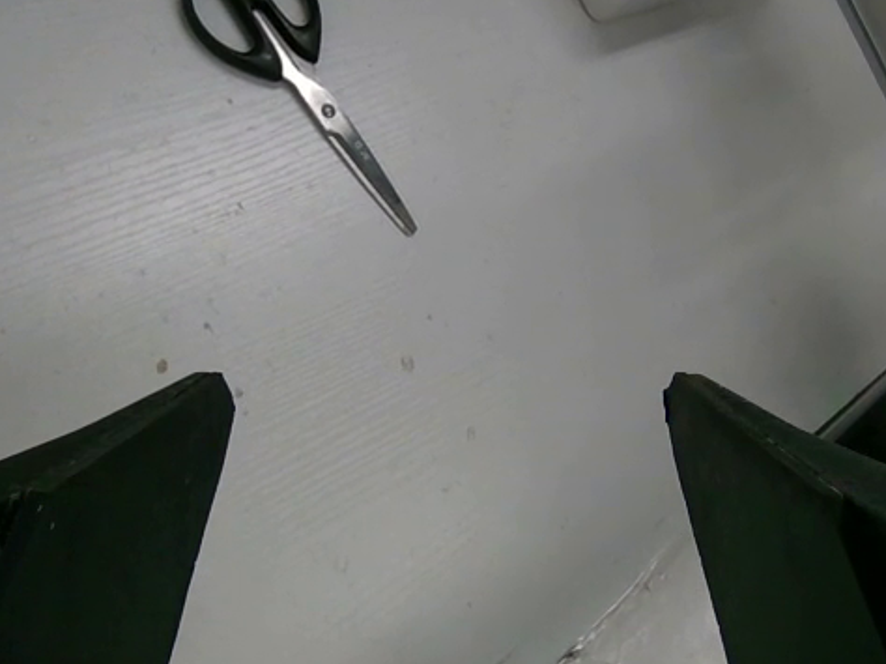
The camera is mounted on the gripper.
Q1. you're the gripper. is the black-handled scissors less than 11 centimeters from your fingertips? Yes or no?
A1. No

